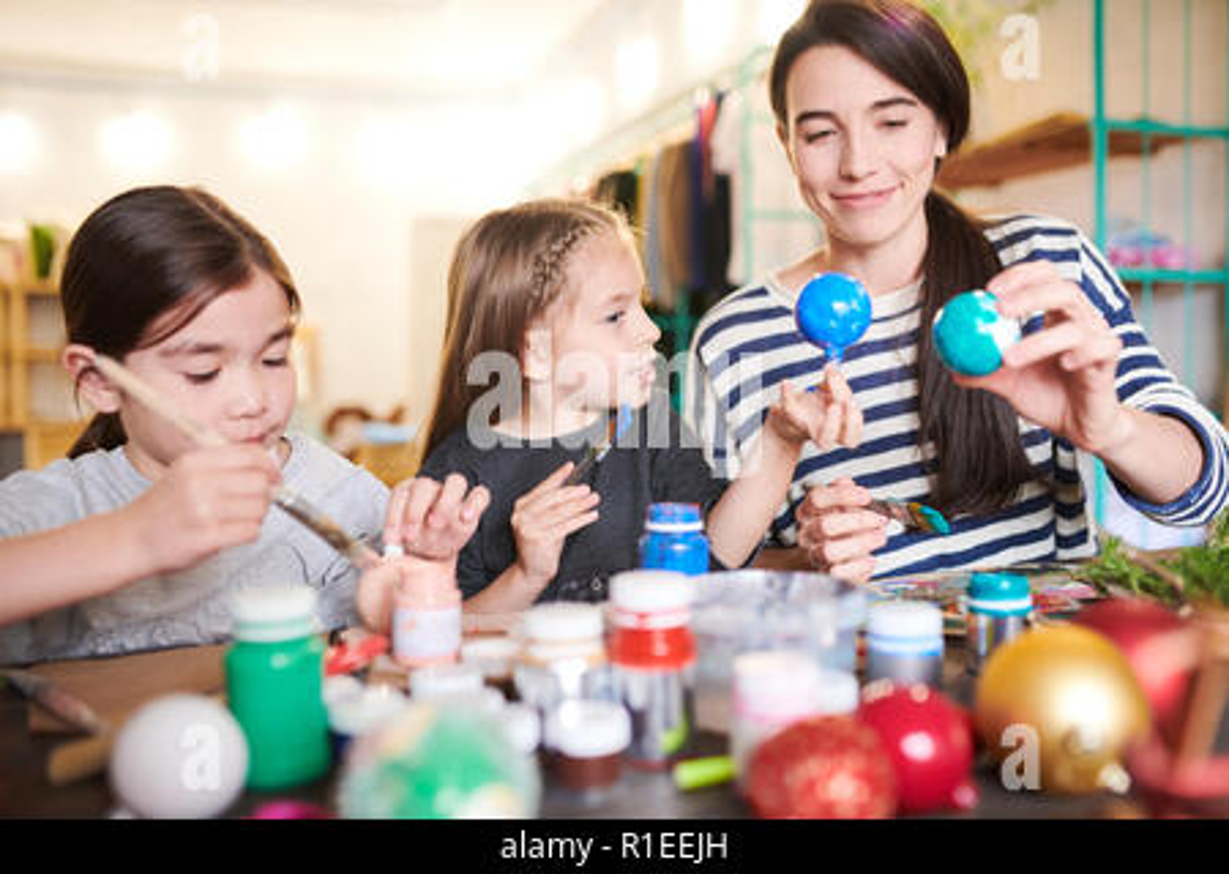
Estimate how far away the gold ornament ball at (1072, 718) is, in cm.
58.6
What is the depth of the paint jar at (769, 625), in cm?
65.9
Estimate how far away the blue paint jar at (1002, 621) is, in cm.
76.3
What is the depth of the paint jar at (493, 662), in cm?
74.8
